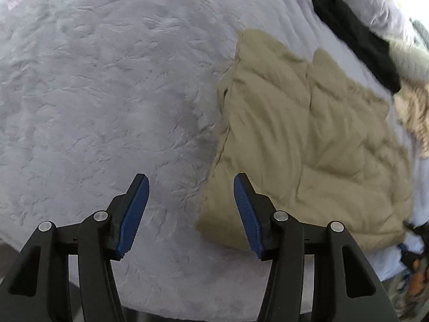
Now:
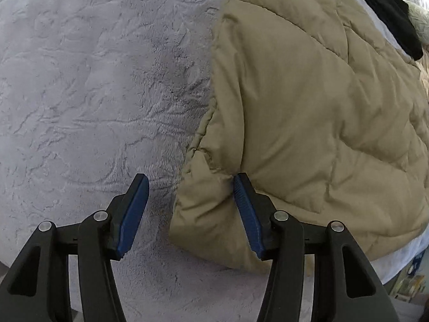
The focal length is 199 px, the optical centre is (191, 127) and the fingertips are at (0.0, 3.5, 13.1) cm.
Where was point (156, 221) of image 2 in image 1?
[175, 217]
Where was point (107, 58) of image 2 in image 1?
[142, 104]
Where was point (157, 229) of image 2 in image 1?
[176, 223]
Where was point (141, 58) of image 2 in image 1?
[167, 107]
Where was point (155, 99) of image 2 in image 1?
[177, 137]
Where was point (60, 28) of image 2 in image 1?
[102, 73]
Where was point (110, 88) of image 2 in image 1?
[145, 127]
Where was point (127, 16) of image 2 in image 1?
[156, 73]
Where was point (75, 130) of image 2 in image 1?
[120, 154]
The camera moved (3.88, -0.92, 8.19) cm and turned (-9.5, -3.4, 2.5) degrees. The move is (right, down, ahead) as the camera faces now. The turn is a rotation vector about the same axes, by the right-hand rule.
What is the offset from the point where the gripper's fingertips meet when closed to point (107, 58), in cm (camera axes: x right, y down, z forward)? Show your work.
Match in image 1: (142, 104)
Lens distortion: too large to triangulate
Estimated depth ≈ 15.2 cm
Right of the camera ≈ -7.2 cm
Down from the camera ≈ -5.9 cm
From the fingertips = (right, down, depth) − fingertips = (-7.2, -5.9, 15.2) − (0.0, 3.5, 13.1) = (-7.2, -9.4, 2.1) cm
Between the fingers? no
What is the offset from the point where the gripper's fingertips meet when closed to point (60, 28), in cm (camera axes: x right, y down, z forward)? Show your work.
Match in image 1: (102, 73)
Lens distortion: too large to triangulate
Estimated depth ≈ 14.8 cm
Right of the camera ≈ -13.1 cm
Down from the camera ≈ -9.9 cm
From the fingertips = (right, down, depth) − fingertips = (-13.1, -9.9, 14.8) − (0.0, 3.5, 13.1) = (-13.1, -13.4, 1.7) cm
Between the fingers? no
